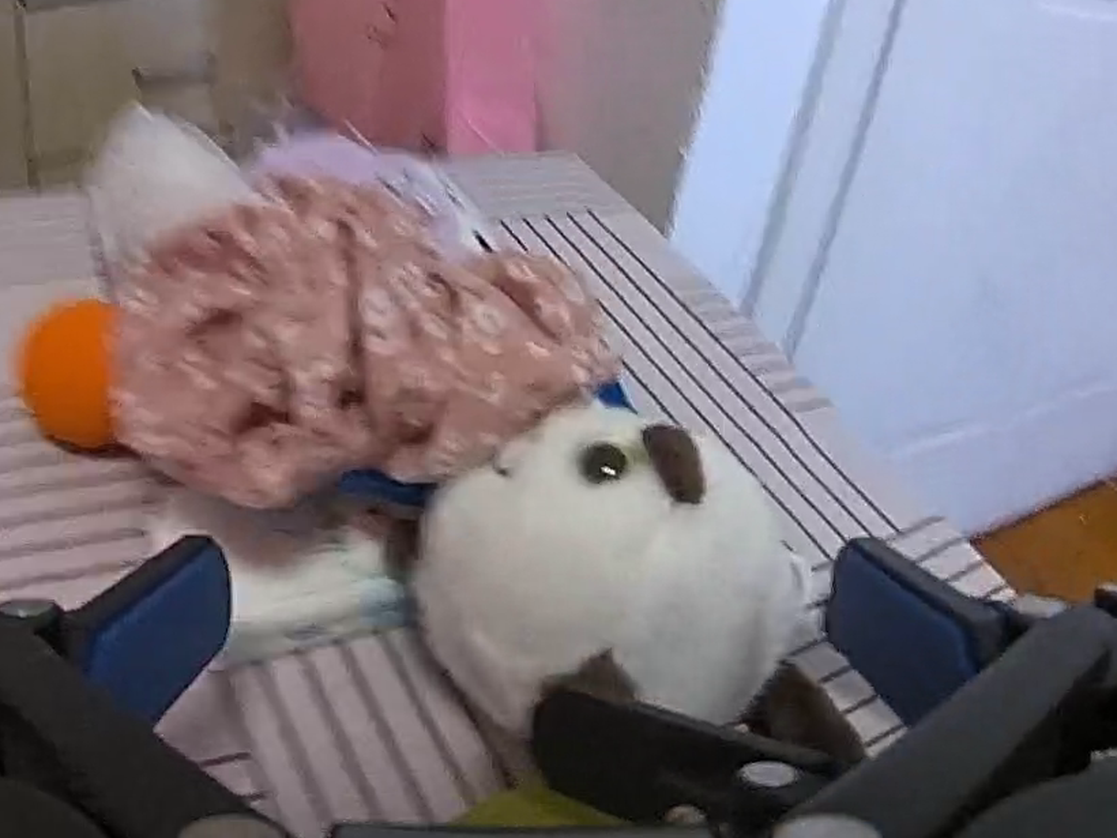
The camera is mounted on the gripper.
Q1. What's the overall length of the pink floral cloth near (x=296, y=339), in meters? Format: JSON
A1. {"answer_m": 0.106}

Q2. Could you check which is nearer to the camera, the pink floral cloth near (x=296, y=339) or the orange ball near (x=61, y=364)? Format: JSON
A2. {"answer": "pink floral cloth"}

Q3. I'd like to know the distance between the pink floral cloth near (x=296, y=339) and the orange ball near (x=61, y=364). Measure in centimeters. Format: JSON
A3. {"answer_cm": 9.2}

